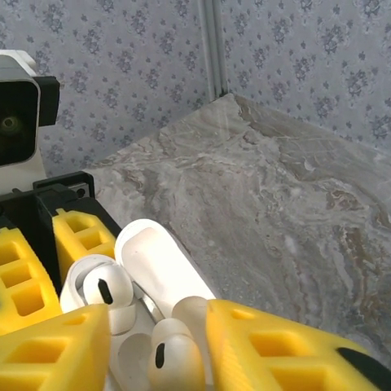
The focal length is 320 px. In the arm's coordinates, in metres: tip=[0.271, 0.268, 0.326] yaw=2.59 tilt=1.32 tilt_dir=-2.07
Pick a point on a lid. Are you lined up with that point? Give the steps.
Lid: pixel (157, 265)
Going straight down, the gripper lands at: (158, 316)
Offset right in the picture ~ 0.000 m
Offset up in the picture ~ 0.017 m
Picture right, in the arm's axes = (cos(yaw), sin(yaw)) = (cos(2.59), sin(2.59)) = (-0.852, 0.524)
Picture up, in the arm's axes = (-sin(yaw), cos(yaw)) = (-0.524, -0.852)
Move = offset right * picture right + offset up * picture up = 0.000 * (-0.852, 0.524) + 0.017 * (-0.524, -0.852) = (-0.009, -0.014) m
Target = tip + move = (0.271, 0.268) + (-0.009, -0.014) = (0.262, 0.254) m
Length of the move = sqrt((-0.009)**2 + (-0.014)**2) = 0.017 m
Lined up (within 0.02 m)? 0.017 < 0.02, so yes
